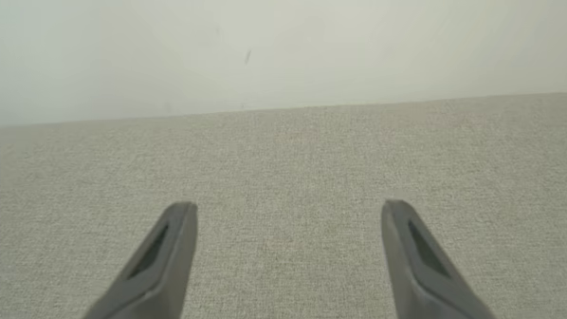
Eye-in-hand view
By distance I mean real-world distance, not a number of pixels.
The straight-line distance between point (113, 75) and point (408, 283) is 23 inches.
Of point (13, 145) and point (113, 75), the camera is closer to point (13, 145).
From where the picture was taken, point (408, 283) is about 3 inches away.
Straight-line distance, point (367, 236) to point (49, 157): 11 inches.
